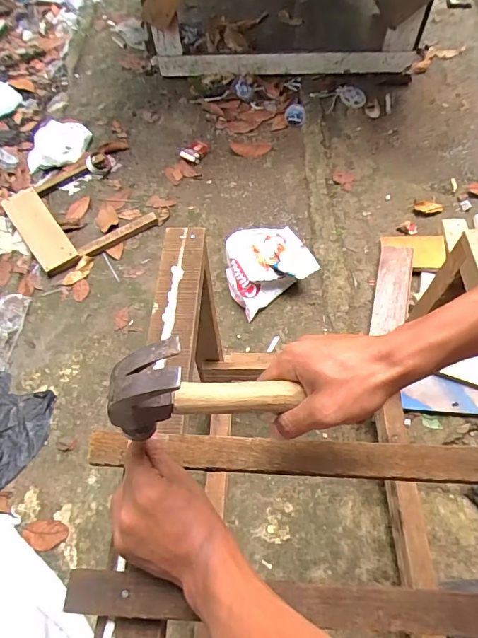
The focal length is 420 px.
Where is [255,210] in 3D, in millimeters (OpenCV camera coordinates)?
(52, -340, 1307)

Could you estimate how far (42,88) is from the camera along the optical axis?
1577 millimetres

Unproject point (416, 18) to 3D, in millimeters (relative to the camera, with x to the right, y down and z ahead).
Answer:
(641, -1087, 1511)

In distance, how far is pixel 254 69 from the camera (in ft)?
5.072

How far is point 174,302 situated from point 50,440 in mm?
634

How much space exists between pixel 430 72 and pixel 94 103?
131.2 cm

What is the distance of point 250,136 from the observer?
1.459m

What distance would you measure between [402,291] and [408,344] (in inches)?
32.72

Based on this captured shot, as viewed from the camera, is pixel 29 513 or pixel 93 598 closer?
pixel 93 598

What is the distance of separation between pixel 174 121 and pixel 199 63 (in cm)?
21.9

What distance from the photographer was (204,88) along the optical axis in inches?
59.68

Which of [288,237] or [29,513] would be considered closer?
[29,513]

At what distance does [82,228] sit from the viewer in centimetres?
125.4

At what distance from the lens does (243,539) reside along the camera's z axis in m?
0.849

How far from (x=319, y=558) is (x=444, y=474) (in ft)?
1.775

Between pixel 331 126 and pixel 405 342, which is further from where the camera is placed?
pixel 331 126

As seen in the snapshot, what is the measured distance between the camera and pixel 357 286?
1146 mm

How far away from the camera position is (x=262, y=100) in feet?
5.010

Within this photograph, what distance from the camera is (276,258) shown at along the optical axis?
1.067 m

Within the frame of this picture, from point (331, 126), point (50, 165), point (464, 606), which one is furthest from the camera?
point (331, 126)

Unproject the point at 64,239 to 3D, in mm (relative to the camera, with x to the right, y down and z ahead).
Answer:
(-502, -229, 1202)

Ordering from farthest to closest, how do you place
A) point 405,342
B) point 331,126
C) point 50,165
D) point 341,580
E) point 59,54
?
point 59,54, point 331,126, point 50,165, point 341,580, point 405,342

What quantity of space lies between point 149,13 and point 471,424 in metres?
1.498
